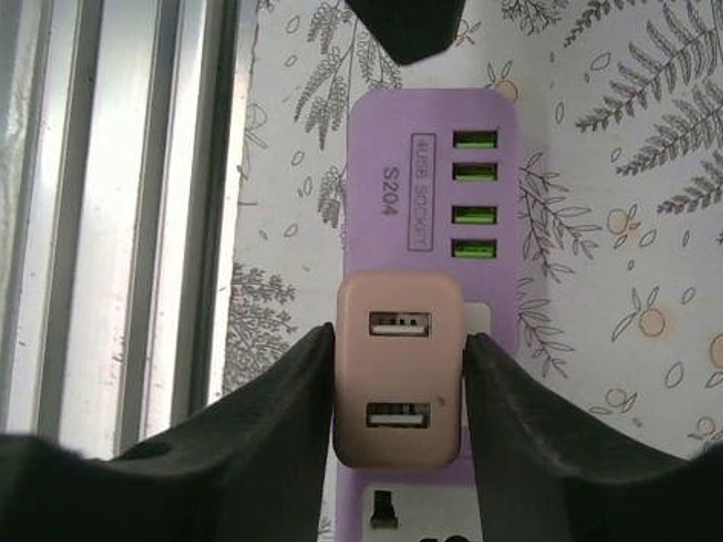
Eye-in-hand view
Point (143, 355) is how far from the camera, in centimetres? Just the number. 21.0
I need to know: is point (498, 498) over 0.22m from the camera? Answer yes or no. No.
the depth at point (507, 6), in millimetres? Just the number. 201
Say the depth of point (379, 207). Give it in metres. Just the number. 0.170
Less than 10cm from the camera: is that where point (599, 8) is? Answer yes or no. No.
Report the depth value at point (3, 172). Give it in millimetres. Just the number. 221
